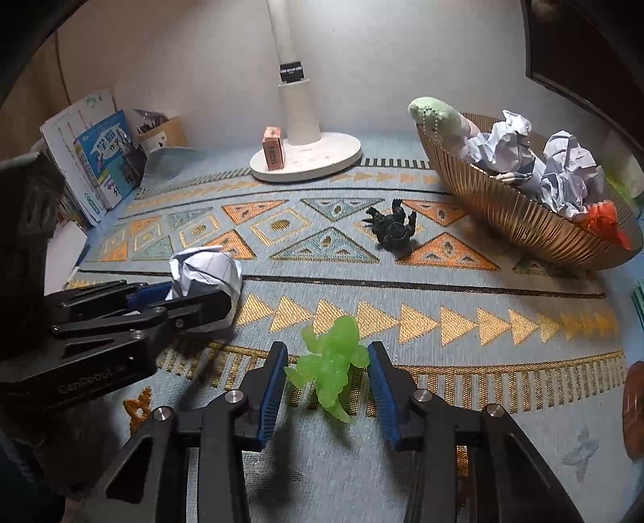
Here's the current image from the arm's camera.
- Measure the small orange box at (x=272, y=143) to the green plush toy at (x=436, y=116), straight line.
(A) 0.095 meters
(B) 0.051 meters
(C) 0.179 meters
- C
